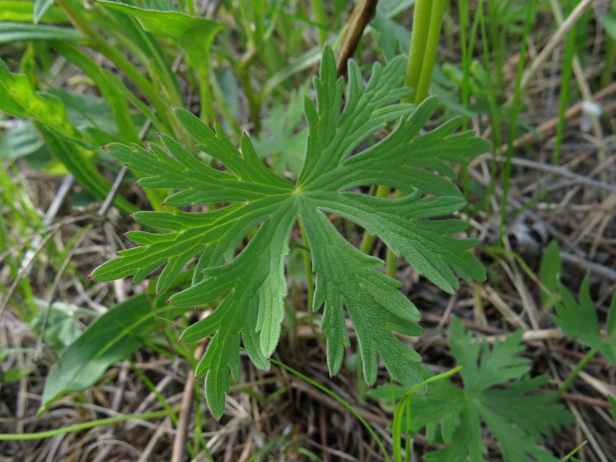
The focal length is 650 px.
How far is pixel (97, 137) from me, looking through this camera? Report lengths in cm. The camera is 22.1 cm from pixel (97, 137).
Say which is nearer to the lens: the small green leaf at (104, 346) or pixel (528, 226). That would be the small green leaf at (104, 346).
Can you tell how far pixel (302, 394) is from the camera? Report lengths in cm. That's 23.1 cm.
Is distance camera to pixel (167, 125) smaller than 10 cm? Nope
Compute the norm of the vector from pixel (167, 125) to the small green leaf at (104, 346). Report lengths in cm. 7.8 cm
